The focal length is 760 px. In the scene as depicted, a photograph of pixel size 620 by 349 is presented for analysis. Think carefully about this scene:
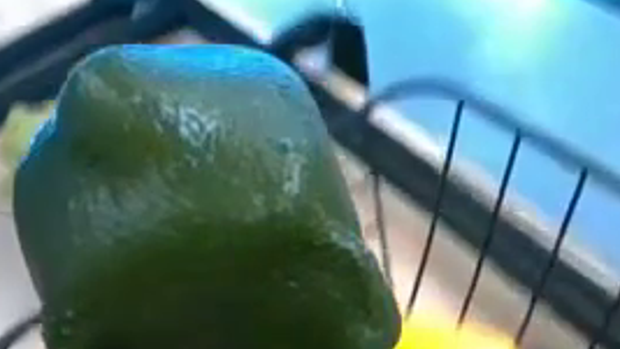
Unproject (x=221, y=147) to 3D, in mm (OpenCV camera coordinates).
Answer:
(-10, -3, 86)

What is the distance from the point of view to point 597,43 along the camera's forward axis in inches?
76.92

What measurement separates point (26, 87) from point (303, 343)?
1.722 feet

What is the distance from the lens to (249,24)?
0.58m

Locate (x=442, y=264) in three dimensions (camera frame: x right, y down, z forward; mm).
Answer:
(69, 49, 427)

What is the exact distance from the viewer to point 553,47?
1.96 metres

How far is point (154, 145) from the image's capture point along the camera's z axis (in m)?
0.09

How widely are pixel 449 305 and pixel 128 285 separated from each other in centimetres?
34.1

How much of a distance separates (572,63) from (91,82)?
1928 millimetres

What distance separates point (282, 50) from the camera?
0.54m

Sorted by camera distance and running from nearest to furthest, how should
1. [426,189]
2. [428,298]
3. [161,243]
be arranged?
[161,243] < [428,298] < [426,189]

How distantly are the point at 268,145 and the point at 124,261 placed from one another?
0.02 meters

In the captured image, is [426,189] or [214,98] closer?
[214,98]

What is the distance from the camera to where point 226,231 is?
8.2 cm

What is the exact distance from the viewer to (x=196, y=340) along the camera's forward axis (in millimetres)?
86

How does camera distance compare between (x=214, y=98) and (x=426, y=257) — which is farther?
(x=426, y=257)

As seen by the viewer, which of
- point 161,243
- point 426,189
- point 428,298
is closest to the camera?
point 161,243

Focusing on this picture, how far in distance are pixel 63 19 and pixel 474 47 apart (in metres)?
1.51

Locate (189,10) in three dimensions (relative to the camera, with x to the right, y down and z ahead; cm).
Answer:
(-9.8, -13.0, 61.0)

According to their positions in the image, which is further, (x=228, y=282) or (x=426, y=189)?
(x=426, y=189)

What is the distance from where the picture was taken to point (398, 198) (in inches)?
18.31

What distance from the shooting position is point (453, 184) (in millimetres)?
455
